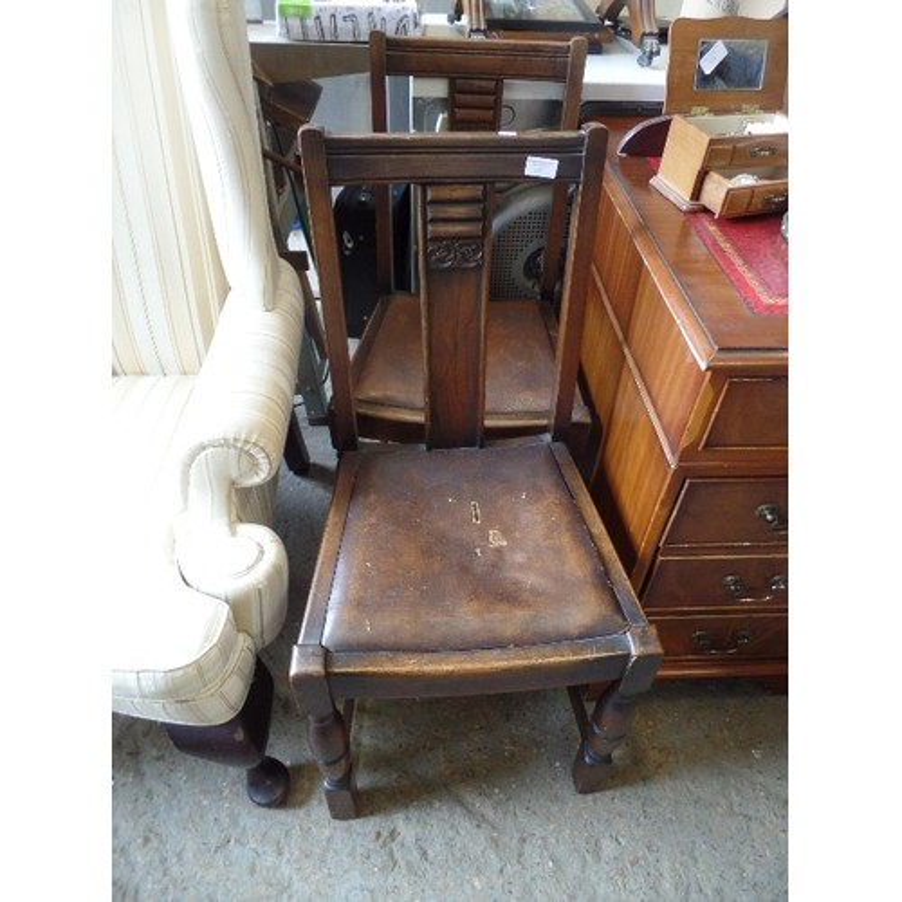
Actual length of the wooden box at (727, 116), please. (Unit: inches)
12.1 in.
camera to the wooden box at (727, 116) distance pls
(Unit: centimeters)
I'd say 140.1 cm.
